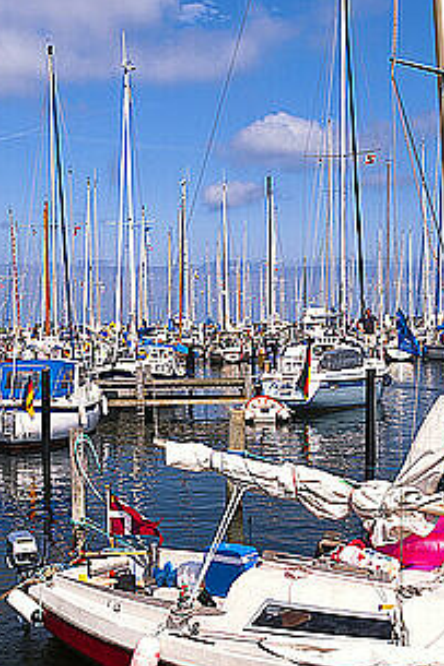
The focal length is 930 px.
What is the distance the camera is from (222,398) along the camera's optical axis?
138 feet

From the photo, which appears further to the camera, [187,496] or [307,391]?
[307,391]

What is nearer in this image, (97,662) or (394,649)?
(394,649)

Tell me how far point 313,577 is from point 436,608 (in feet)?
7.10

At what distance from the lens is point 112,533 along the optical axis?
55.8 ft

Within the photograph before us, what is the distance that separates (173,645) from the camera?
12.8 m

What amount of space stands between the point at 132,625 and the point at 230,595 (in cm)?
154

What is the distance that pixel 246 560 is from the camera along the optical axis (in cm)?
1444

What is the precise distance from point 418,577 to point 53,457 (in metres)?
24.6

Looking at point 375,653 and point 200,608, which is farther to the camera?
point 200,608

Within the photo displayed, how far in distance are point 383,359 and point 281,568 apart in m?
51.2

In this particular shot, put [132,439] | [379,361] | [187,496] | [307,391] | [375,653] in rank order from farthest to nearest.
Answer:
[379,361] → [307,391] → [132,439] → [187,496] → [375,653]

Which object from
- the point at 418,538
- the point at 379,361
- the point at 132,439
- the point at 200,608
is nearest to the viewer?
the point at 200,608

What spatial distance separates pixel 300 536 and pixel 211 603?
10.3 metres

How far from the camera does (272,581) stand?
552 inches

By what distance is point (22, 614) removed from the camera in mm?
15407

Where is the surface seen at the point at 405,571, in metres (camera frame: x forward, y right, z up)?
(14.50, 2.83, -3.71)

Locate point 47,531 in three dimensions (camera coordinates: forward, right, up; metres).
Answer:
(23.98, -4.60, -5.25)

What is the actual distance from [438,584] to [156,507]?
14.7 meters

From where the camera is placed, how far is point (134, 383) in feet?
175

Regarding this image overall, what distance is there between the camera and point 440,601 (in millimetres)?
12917

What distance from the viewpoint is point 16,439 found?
3699 centimetres

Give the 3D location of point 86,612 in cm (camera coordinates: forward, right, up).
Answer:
(1427, -212, -438)
